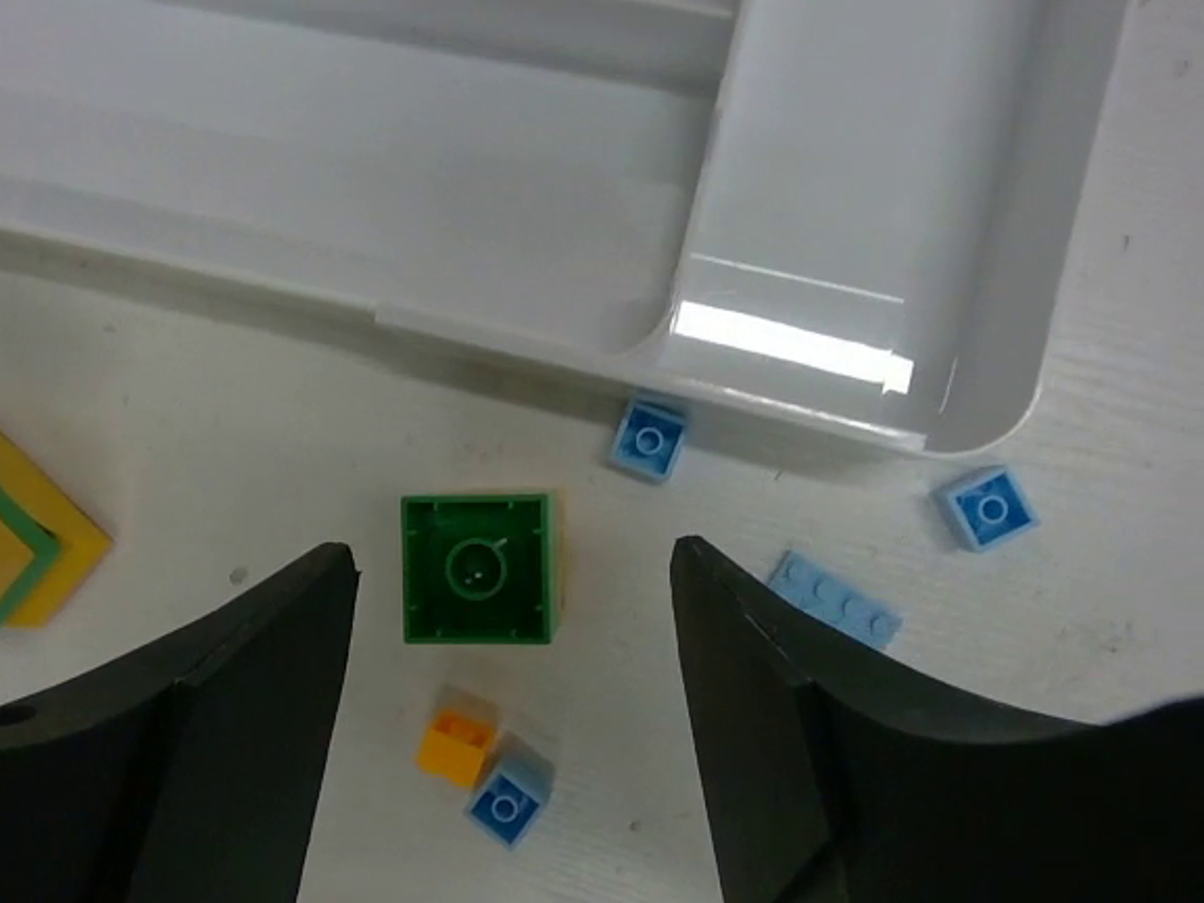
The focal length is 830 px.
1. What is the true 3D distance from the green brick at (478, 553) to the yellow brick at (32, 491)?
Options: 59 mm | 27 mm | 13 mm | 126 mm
126 mm
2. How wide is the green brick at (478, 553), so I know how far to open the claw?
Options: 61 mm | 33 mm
33 mm
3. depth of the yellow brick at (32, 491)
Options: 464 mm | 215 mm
215 mm
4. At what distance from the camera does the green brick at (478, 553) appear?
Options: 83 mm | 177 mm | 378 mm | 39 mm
177 mm
